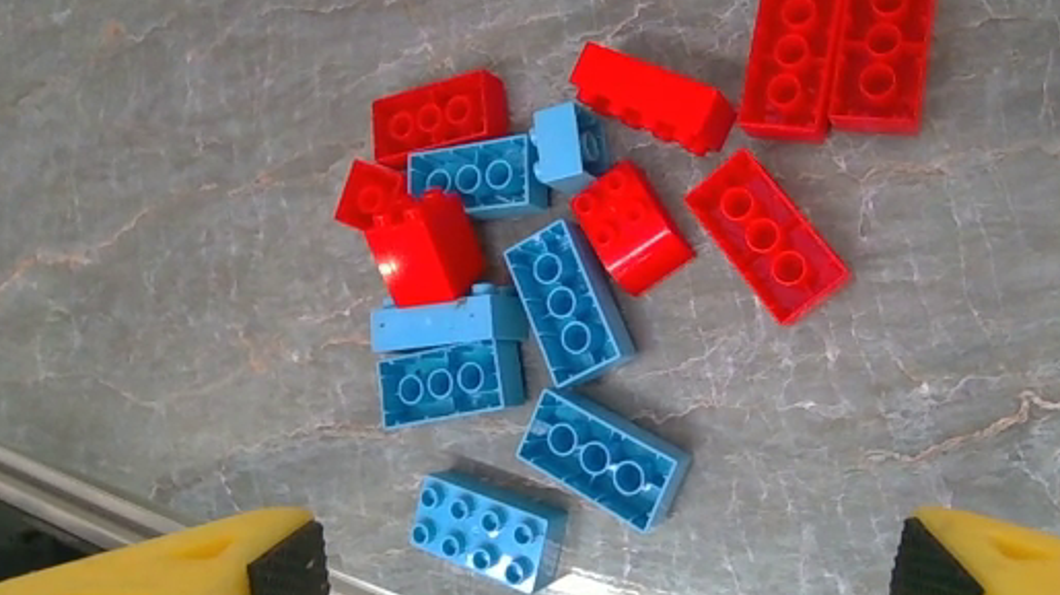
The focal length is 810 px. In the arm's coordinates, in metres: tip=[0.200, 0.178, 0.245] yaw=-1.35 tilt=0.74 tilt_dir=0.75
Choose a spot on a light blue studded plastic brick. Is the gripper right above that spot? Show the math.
Light blue studded plastic brick: pixel (552, 266)
Spot straight below the gripper: (868, 428)
Error right in the image: about -0.124 m
Error up in the image: about 0.067 m
Image right, in the arm's axes = (cos(yaw), sin(yaw)) = (cos(-1.35), sin(-1.35)) = (0.219, -0.976)
Image up, in the arm's axes = (-sin(yaw), cos(yaw)) = (0.976, 0.219)
Move = error right * image right + error up * image up = -0.124 * (0.219, -0.976) + 0.067 * (0.976, 0.219) = (0.038, 0.136) m
Goal = tip + move = (0.200, 0.178) + (0.038, 0.136) = (0.238, 0.314) m
Distance to move = sqrt(0.038^2 + 0.136^2) = 0.141 m
Lined up (within 0.02 m)? 0.141 >= 0.02, so no
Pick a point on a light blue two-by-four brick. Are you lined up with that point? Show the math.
Light blue two-by-four brick: pixel (495, 180)
Spot straight below the gripper: (868, 428)
Error right in the image: about -0.152 m
Error up in the image: about 0.107 m
Image right, in the arm's axes = (cos(yaw), sin(yaw)) = (cos(-1.35), sin(-1.35)) = (0.219, -0.976)
Image up, in the arm's axes = (-sin(yaw), cos(yaw)) = (0.976, 0.219)
Move = error right * image right + error up * image up = -0.152 * (0.219, -0.976) + 0.107 * (0.976, 0.219) = (0.071, 0.172) m
Goal = tip + move = (0.200, 0.178) + (0.071, 0.172) = (0.271, 0.350) m
Distance to move = sqrt(0.071^2 + 0.172^2) = 0.186 m
Lined up (within 0.02 m)? 0.186 >= 0.02, so no
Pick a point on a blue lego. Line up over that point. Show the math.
Blue lego: pixel (488, 530)
Spot straight below the gripper: (868, 428)
Error right in the image: about -0.152 m
Error up in the image: about -0.044 m
Image right, in the arm's axes = (cos(yaw), sin(yaw)) = (cos(-1.35), sin(-1.35)) = (0.219, -0.976)
Image up, in the arm's axes = (-sin(yaw), cos(yaw)) = (0.976, 0.219)
Move = error right * image right + error up * image up = -0.152 * (0.219, -0.976) + (-0.044) * (0.976, 0.219) = (-0.076, 0.139) m
Goal = tip + move = (0.200, 0.178) + (-0.076, 0.139) = (0.124, 0.317) m
Distance to move = sqrt((-0.076)^2 + 0.139^2) = 0.158 m
Lined up to begin with (within 0.02 m)? 0.158 >= 0.02, so no
